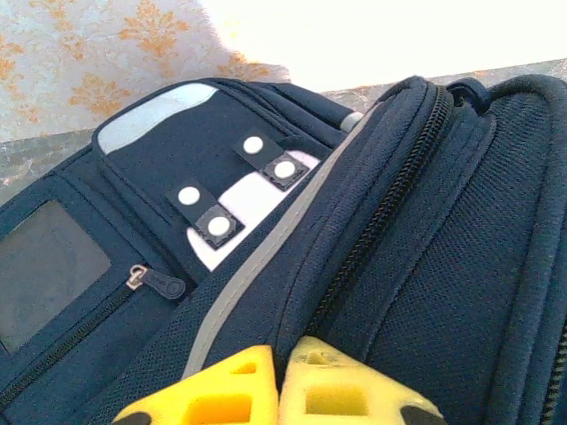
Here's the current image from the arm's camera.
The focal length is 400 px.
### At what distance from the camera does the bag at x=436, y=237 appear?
10.6 cm

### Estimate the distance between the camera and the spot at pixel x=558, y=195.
9.4 cm

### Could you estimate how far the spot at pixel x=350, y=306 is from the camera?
10.4 cm

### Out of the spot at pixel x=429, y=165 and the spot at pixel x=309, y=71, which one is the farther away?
the spot at pixel x=309, y=71

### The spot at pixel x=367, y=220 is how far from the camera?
10.6 cm

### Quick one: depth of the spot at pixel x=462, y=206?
10.8 cm

